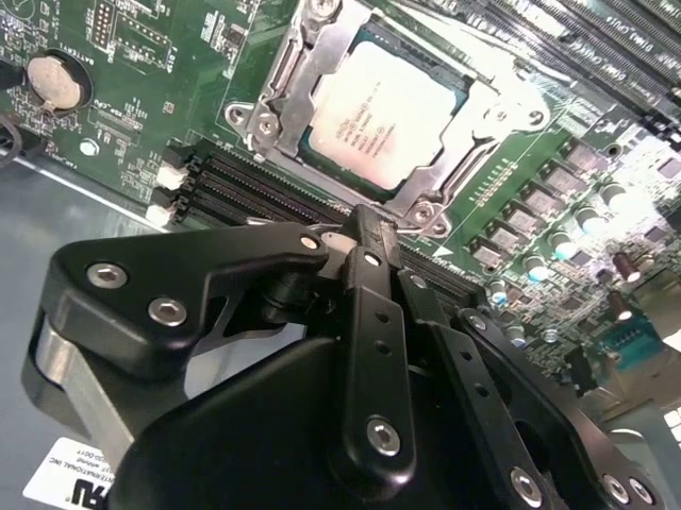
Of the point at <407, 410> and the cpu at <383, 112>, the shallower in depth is the point at <407, 410>.
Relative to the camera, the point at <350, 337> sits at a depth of 8 cm.
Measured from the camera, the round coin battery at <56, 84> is 16 cm away.
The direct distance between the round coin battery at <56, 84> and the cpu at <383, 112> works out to 12 cm.
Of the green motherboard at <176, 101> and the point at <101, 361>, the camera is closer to the point at <101, 361>.
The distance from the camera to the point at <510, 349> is 12 cm.
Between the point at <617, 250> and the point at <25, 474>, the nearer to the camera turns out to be the point at <25, 474>.
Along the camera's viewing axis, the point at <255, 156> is 17 cm out.
